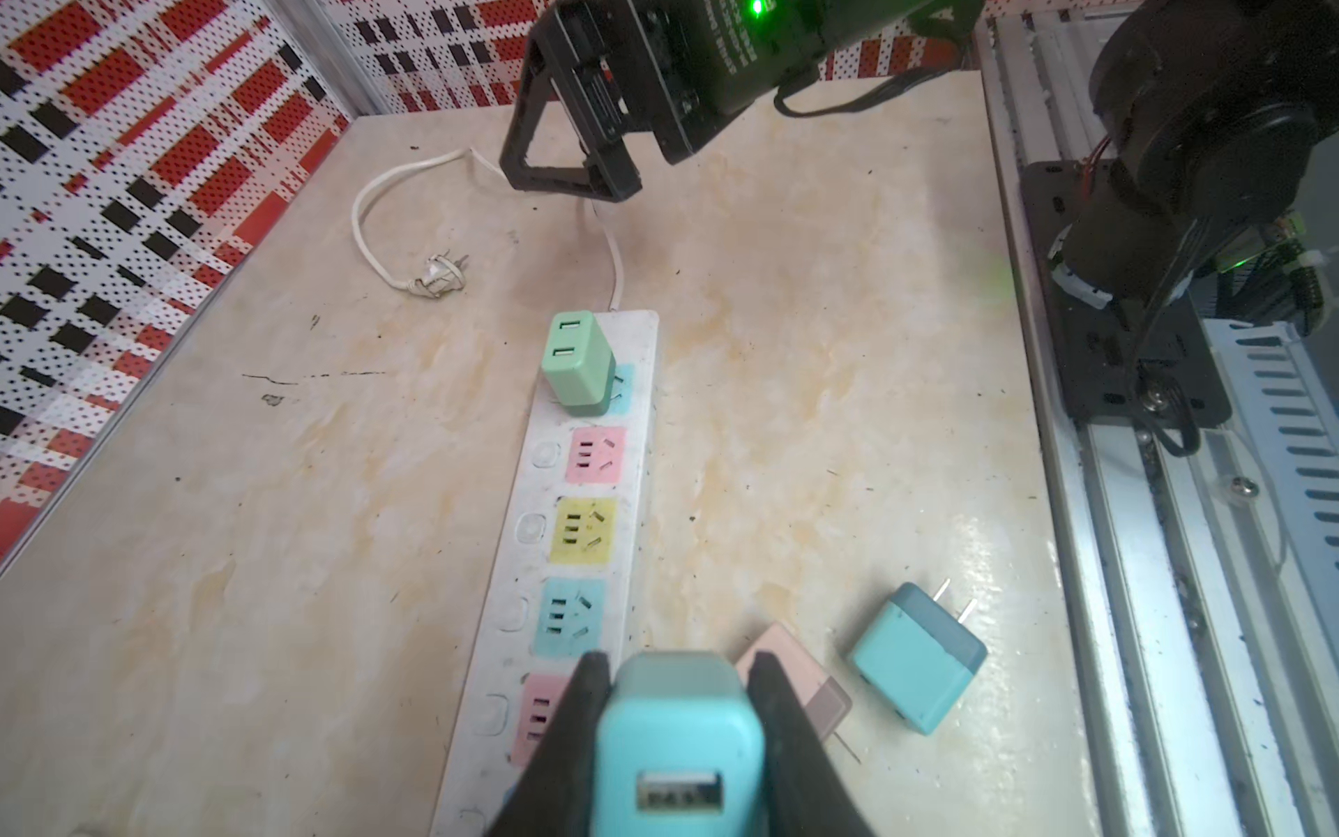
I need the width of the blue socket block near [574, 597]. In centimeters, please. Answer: 3.3 cm
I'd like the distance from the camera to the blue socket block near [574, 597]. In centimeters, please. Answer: 24.0 cm
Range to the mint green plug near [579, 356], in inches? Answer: 9.9 in
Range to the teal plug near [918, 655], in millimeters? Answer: 206 mm
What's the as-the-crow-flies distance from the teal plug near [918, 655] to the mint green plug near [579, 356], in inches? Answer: 8.2 in
